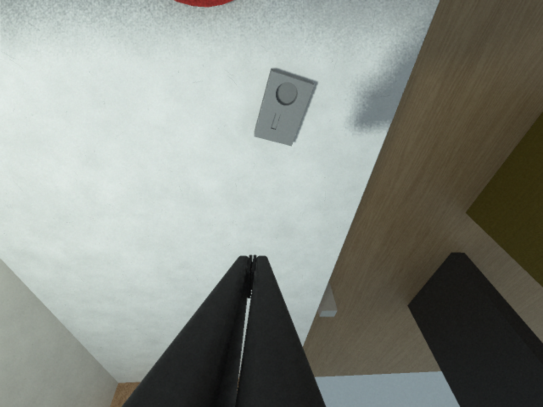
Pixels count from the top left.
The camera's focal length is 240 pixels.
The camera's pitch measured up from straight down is 39°.
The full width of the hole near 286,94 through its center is 2.7 cm.
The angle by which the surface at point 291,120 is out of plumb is 90°.
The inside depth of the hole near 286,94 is 0.9 cm.
